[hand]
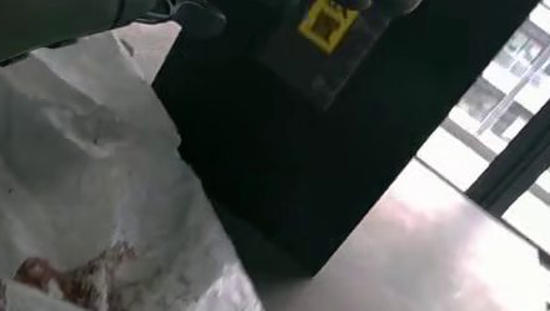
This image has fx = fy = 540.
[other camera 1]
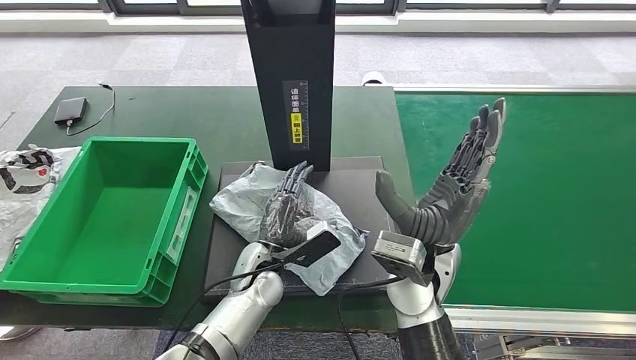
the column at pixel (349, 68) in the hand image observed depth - 24.7 centimetres
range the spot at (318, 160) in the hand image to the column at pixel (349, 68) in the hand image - 4.9 centimetres
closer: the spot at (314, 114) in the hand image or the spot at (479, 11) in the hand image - The spot at (479, 11) in the hand image
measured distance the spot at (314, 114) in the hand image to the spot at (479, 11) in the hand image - 8.7 centimetres
